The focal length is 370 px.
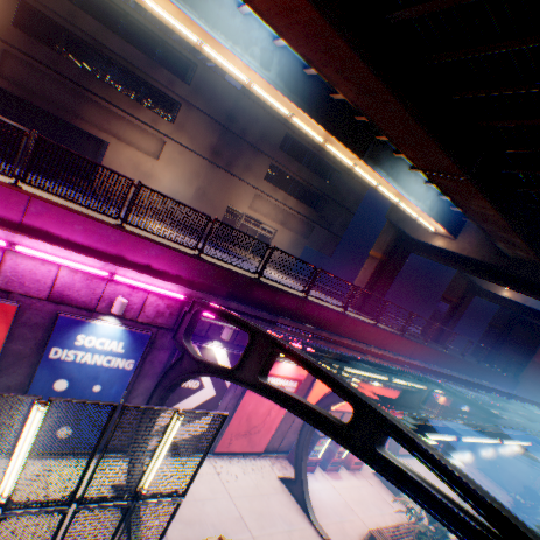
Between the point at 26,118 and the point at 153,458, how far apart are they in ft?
89.6

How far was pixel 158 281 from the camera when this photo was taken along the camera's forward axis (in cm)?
1012

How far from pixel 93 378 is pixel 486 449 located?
30.1m

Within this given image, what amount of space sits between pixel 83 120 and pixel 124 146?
3.10 meters

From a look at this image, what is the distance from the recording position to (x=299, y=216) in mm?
39244

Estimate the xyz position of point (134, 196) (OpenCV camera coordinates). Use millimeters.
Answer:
(-3568, -1887, 9592)

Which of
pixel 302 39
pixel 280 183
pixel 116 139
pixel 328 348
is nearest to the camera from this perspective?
pixel 302 39

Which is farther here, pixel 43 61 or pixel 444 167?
pixel 43 61

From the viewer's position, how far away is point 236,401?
13.9 m

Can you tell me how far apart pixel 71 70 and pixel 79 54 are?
1.71 meters

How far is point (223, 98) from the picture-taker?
30.6 meters

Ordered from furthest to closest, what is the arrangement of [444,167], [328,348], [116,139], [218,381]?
[116,139] > [444,167] > [328,348] > [218,381]

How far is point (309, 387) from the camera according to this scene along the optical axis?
618 inches

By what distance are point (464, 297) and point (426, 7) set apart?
35467 mm

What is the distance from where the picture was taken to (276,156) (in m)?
35.3

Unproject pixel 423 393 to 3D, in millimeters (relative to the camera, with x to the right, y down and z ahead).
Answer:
(4841, 3991, 12154)

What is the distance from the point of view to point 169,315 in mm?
10898

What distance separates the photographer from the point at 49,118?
26015 millimetres

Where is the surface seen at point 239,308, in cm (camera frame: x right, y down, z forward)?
(-104, 129, 1208)

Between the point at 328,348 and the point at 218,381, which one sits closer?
the point at 218,381

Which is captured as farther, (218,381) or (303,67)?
(303,67)

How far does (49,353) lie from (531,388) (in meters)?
33.2

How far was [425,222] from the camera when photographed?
2569cm
